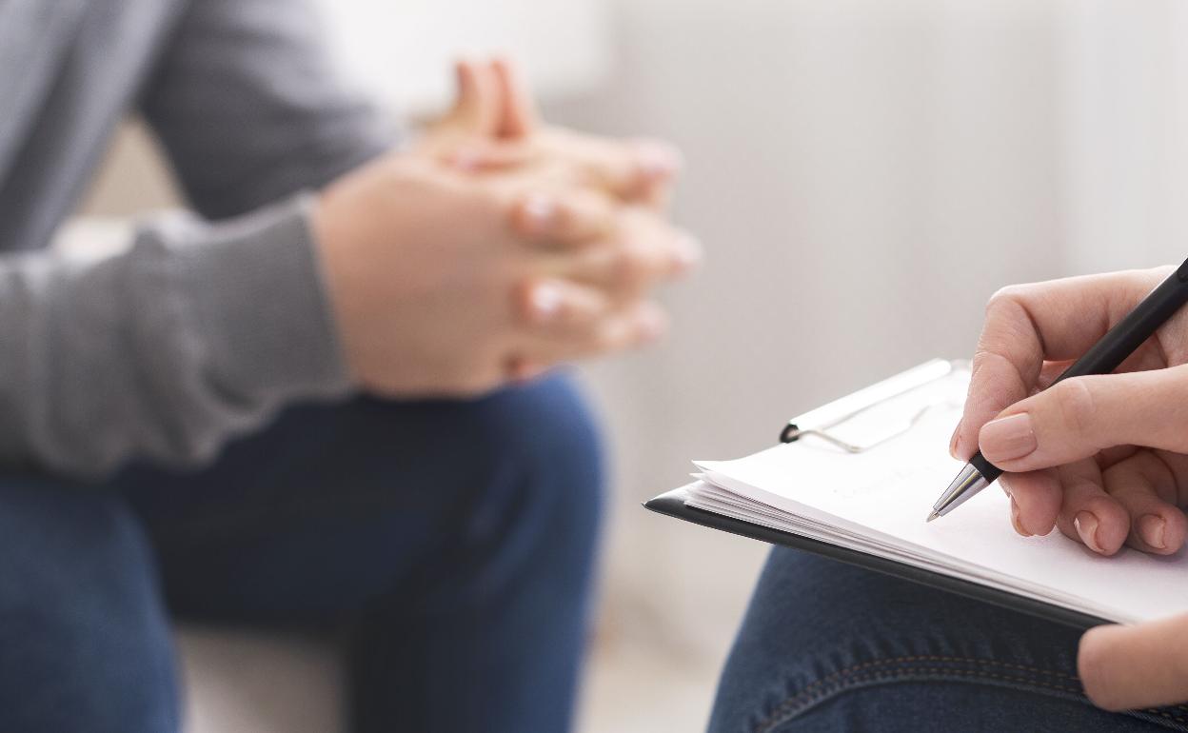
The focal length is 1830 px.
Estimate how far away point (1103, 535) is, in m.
0.74
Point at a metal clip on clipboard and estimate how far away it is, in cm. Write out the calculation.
Position in the image: (867, 402)
Opposite edges: (782, 442), (967, 364)
Apparent size = sqrt((967 - 782)^2 + (442 - 364)^2) = 201 px
True size: about 9.2 cm
Depth = focal length * true size / apparent size = 1830 * 9.2 / 201 = 83.8 cm
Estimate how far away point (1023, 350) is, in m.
0.78
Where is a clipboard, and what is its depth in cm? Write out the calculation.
Position in the image: (851, 556)
Opposite edges: (659, 496), (1104, 621)
Apparent size = sqrt((1104 - 659)^2 + (621 - 496)^2) = 462 px
True size: about 19.3 cm
Depth = focal length * true size / apparent size = 1830 * 19.3 / 462 = 76.4 cm
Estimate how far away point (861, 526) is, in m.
0.73
